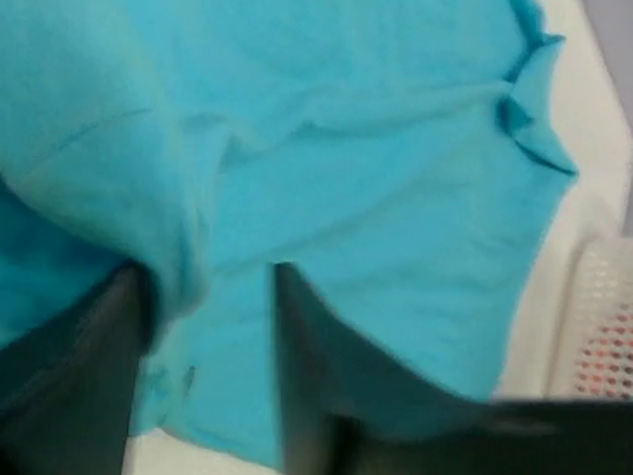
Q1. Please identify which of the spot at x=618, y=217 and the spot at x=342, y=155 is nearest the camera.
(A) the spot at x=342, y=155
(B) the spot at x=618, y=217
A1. (A) the spot at x=342, y=155

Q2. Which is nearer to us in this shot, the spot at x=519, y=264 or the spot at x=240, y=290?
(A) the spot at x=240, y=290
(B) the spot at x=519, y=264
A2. (A) the spot at x=240, y=290

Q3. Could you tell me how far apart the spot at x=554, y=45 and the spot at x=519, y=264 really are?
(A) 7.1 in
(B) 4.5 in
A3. (A) 7.1 in

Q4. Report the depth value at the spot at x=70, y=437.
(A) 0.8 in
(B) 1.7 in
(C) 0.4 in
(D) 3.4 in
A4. (D) 3.4 in

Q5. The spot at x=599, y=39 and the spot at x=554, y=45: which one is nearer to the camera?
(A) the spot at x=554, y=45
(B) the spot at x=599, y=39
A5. (A) the spot at x=554, y=45

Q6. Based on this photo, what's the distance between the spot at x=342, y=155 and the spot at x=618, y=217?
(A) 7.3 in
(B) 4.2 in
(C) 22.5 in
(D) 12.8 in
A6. (C) 22.5 in

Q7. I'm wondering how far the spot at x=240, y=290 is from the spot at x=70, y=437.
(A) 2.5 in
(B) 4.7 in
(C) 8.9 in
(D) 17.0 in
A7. (C) 8.9 in

